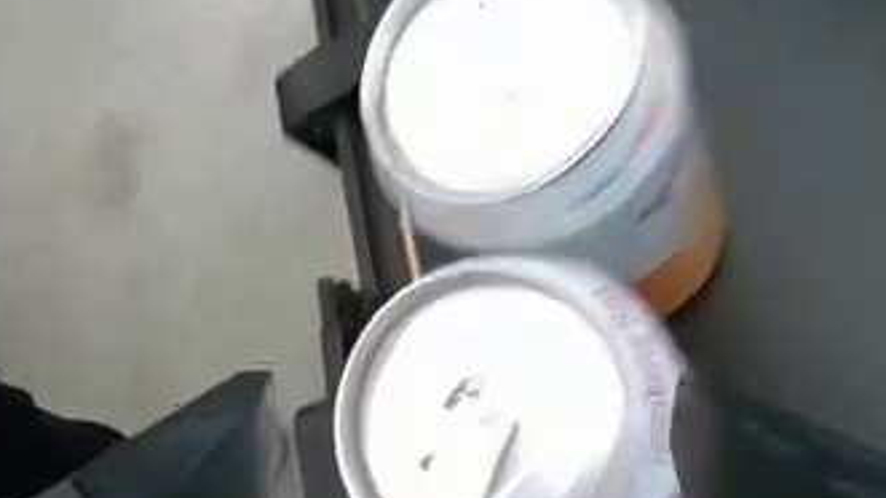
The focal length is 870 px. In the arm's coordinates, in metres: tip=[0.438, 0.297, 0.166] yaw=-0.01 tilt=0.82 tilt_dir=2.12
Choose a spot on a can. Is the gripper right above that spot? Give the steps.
Can: pixel (515, 381)
Going straight down, the gripper lands at: (585, 430)
Offset right in the image ≈ -0.012 m
Offset up in the image ≈ 0.009 m
Image right, in the arm's axes = (cos(yaw), sin(yaw)) = (cos(-0.01), sin(-0.01)) = (1.000, -0.010)
Image up, in the arm's axes = (-sin(yaw), cos(yaw)) = (0.010, 1.000)
Move = offset right × image right + offset up × image up = -0.012 × (1.000, -0.010) + 0.009 × (0.010, 1.000) = (-0.012, 0.009) m
Target = tip + move = (0.438, 0.297) + (-0.012, 0.009) = (0.426, 0.306) m
Length of the move = √((-0.012)² + 0.009²) = 0.015 m
Lined up (within 0.02 m)? 0.015 < 0.02, so yes
